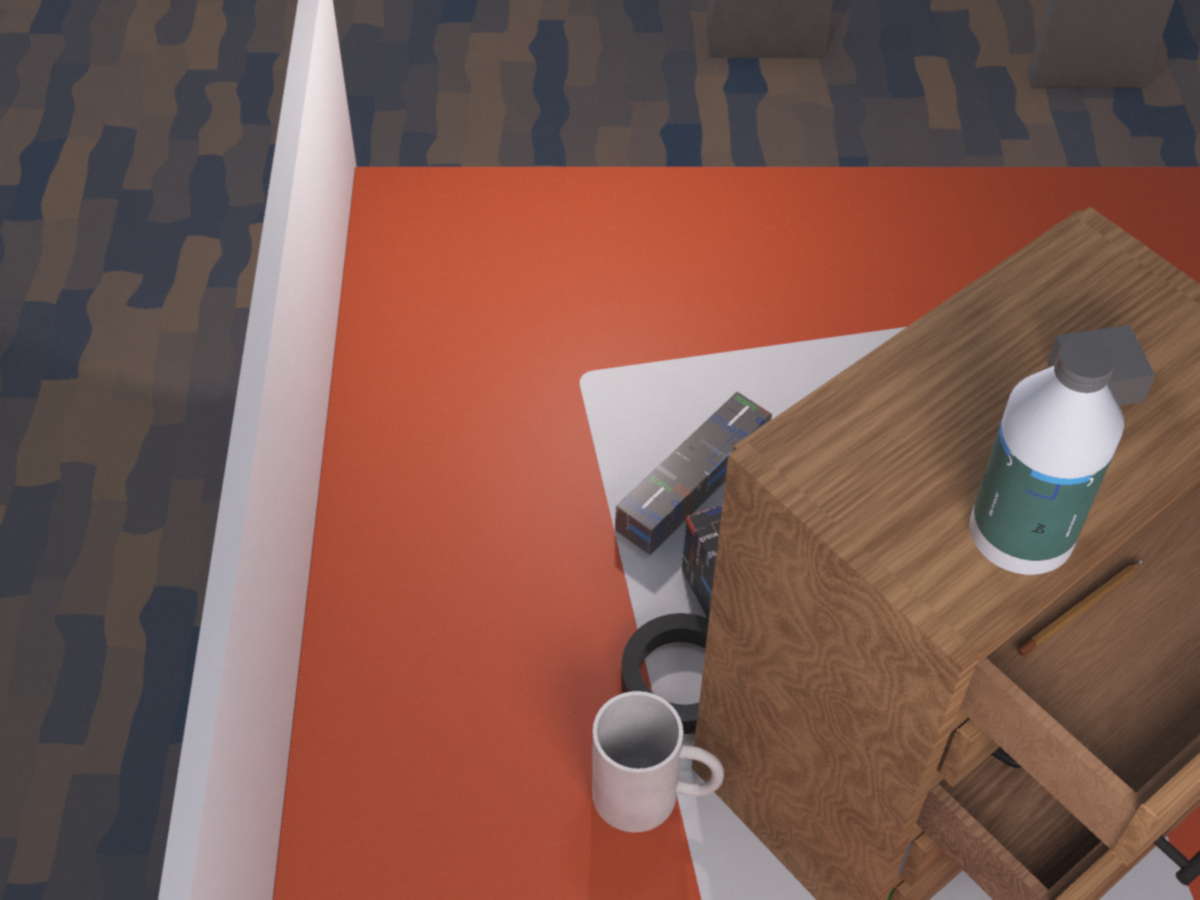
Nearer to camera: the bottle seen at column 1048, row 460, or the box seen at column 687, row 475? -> the bottle
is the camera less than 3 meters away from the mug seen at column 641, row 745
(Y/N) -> Y
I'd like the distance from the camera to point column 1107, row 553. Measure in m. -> 1.03 meters
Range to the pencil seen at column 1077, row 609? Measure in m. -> 1.09 meters
